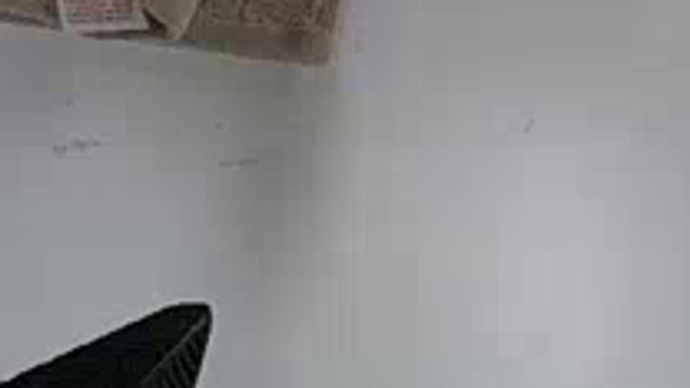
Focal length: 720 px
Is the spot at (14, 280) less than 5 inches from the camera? No
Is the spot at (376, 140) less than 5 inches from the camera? No
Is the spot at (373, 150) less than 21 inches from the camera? Yes
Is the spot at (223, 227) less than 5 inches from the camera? No
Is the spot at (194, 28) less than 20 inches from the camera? Yes
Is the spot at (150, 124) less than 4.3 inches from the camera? No
